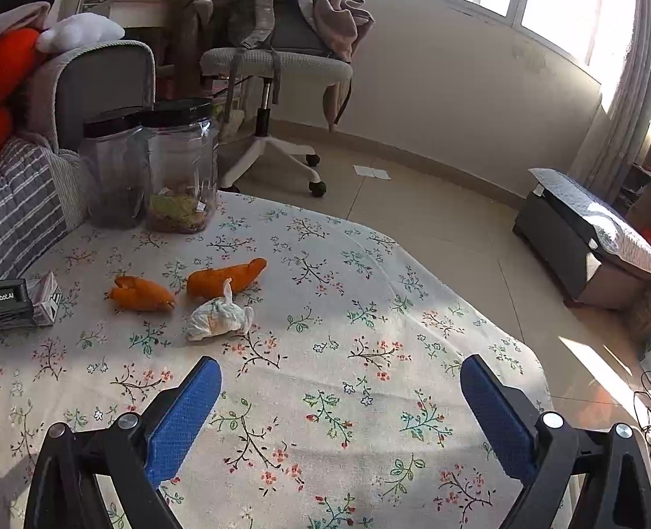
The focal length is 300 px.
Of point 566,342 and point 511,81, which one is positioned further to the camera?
point 511,81

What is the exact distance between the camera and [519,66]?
1.094 meters

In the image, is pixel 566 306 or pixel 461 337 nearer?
pixel 461 337

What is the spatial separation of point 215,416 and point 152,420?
15.1 cm

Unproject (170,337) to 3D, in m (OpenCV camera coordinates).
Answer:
(-0.144, 0.065, 0.239)

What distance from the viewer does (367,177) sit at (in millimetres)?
1346

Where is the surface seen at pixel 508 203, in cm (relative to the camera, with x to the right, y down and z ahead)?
(113.3, -39.3, 156.5)

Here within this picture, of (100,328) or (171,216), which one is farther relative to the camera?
(171,216)

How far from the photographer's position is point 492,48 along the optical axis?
1094 mm

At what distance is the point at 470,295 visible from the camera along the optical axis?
79.8 centimetres

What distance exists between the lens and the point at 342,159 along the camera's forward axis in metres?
1.492

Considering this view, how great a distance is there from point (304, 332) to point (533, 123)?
5.893 ft

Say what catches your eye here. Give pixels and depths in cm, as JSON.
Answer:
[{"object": "low bench", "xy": [591, 238], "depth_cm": 73.3}, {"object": "office chair", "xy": [276, 71], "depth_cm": 69.9}, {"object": "peels", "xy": [144, 295], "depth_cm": 24.8}]

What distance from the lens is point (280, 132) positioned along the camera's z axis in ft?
5.535

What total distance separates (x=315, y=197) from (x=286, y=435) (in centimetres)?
97.1

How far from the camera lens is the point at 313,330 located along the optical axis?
275 mm

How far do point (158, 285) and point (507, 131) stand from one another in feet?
5.926

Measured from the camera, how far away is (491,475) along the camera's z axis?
0.547 feet
